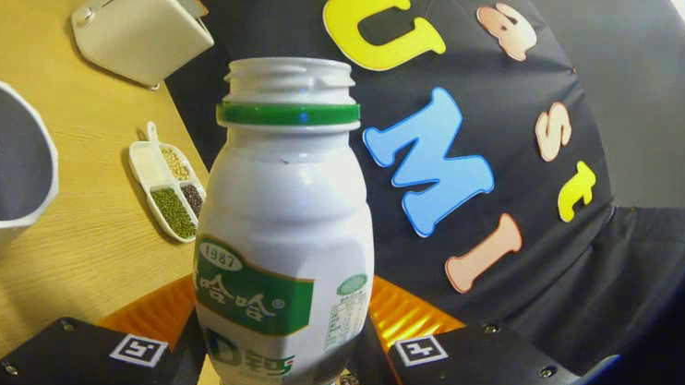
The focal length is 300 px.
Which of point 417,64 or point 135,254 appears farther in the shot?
point 417,64

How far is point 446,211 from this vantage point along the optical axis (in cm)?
76.5

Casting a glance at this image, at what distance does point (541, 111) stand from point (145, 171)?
1.059 metres

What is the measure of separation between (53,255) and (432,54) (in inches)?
35.28

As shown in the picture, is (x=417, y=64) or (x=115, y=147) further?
(x=417, y=64)

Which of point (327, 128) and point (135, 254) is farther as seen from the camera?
point (135, 254)

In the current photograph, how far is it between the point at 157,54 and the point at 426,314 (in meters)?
0.513

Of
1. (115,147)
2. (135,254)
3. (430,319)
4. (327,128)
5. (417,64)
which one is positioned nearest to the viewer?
(327,128)

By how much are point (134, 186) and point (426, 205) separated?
64.6 centimetres

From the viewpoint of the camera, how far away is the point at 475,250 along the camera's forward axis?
78.9cm

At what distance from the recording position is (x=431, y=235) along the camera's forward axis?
2.507 ft

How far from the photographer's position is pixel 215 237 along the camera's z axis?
75mm

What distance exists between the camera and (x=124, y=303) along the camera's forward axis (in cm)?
19.5

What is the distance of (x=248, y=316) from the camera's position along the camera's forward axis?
79mm

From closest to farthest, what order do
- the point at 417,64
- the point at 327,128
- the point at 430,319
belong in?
the point at 327,128, the point at 430,319, the point at 417,64

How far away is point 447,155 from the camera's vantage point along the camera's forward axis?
752mm

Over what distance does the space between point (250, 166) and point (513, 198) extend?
2.957ft

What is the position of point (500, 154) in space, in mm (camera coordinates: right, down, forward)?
(459, -104, 779)

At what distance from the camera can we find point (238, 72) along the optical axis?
2.78 inches

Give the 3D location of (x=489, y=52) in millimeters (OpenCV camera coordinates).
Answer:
(480, -460, 759)

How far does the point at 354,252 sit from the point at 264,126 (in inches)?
1.80

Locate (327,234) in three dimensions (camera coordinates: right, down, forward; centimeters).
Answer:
(-0.4, 1.2, 7.7)

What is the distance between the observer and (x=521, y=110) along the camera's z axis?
0.785 meters
